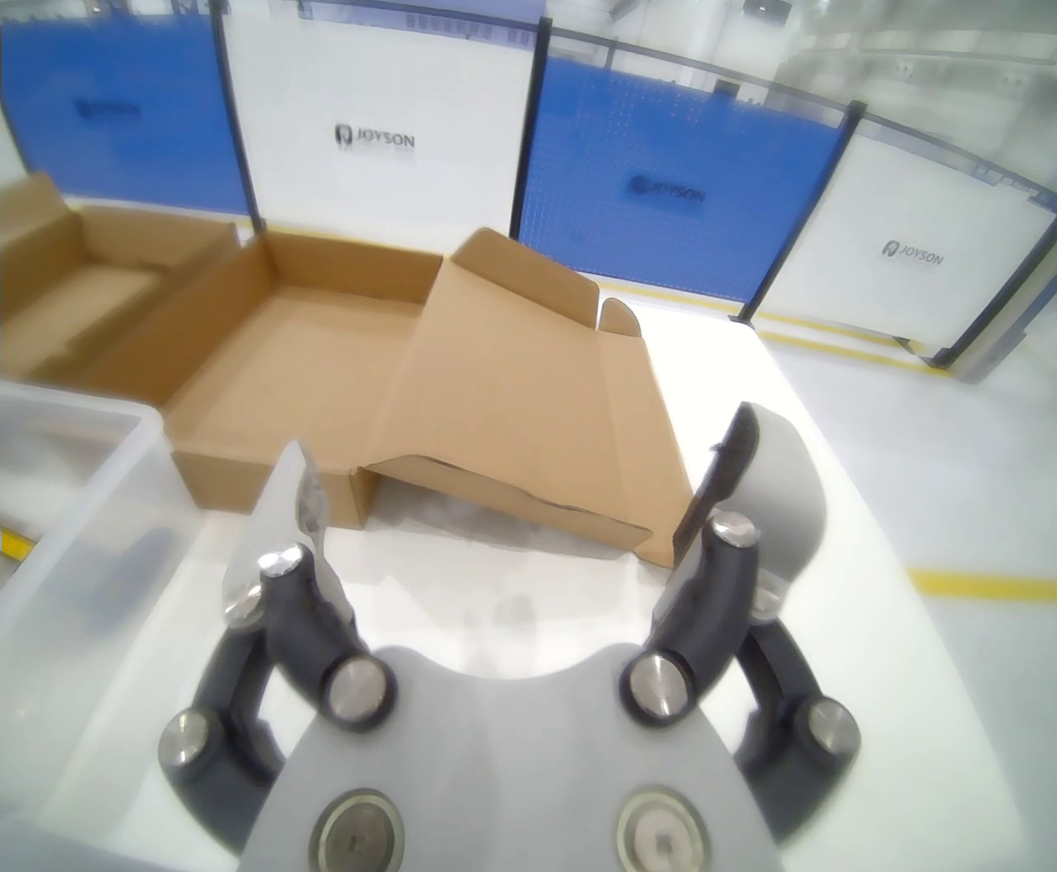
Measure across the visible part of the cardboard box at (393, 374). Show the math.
True size ~ 48.9 cm
Endpoints: (119, 341), (664, 408)
Apparent size = sqrt((664 - 119)**2 + (408 - 341)**2) = 549 px
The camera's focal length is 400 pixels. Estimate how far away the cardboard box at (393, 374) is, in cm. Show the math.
Depth = focal length * true size / apparent size = 400 * 48.9 / 549 = 35.6 cm
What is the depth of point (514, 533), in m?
0.302
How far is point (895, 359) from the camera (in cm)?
260.0
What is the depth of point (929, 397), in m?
2.344
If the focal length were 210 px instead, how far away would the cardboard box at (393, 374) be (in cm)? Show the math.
Depth = focal length * true size / apparent size = 210 * 48.9 / 549 = 18.7 cm
